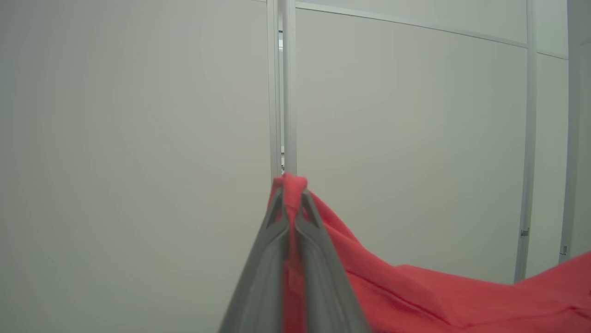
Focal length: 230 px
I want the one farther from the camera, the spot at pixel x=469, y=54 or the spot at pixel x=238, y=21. spot at pixel x=469, y=54
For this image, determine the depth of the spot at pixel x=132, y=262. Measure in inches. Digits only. 22.3
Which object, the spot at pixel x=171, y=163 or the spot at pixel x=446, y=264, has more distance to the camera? spot at pixel x=446, y=264
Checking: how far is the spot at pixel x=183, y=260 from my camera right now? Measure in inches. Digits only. 23.6
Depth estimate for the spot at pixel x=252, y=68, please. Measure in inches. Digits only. 24.8
